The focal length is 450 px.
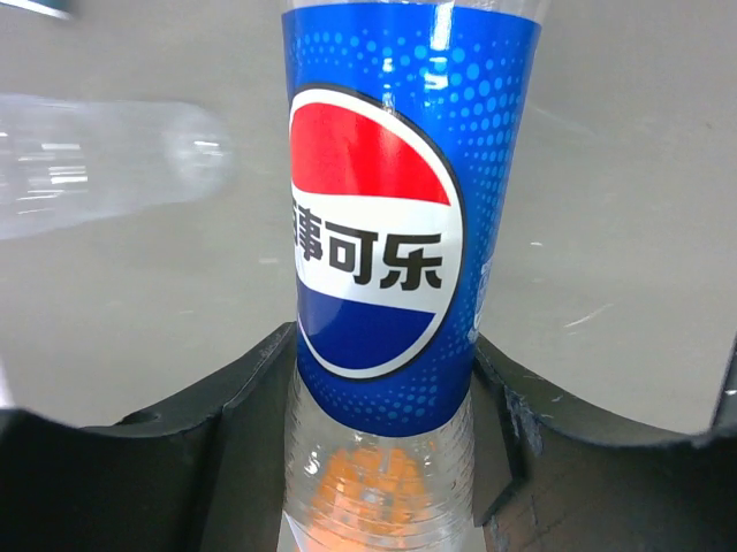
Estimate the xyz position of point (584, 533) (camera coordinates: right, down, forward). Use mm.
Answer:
(28, 34, 59)

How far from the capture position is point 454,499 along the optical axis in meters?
0.107

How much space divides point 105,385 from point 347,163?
0.499 metres

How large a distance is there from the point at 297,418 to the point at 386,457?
0.027 meters

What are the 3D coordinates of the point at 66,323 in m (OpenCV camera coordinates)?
(-0.317, 0.048, 0.458)

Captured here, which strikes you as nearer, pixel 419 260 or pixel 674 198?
pixel 419 260

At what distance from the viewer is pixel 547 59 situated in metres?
0.223

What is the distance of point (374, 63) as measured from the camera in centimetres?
6.4

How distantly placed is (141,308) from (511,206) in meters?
0.332

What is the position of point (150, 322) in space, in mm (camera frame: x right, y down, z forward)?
(-203, 41, 404)

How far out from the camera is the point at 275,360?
0.353 feet

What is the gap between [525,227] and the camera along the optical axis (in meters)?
0.252

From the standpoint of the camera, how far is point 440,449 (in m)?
0.101

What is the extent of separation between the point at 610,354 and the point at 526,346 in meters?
0.046

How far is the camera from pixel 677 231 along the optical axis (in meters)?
0.224

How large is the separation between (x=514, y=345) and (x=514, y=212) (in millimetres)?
83

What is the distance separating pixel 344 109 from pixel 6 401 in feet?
2.316

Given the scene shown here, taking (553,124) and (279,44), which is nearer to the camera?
(553,124)

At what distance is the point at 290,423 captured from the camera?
11.5 cm

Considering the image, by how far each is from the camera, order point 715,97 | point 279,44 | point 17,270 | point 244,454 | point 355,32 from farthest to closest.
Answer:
point 17,270 > point 279,44 > point 715,97 > point 244,454 > point 355,32

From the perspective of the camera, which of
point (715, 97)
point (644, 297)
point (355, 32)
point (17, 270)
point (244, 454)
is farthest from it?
point (17, 270)

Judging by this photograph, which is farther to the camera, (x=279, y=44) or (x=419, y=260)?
(x=279, y=44)

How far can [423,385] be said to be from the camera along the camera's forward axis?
0.091 meters
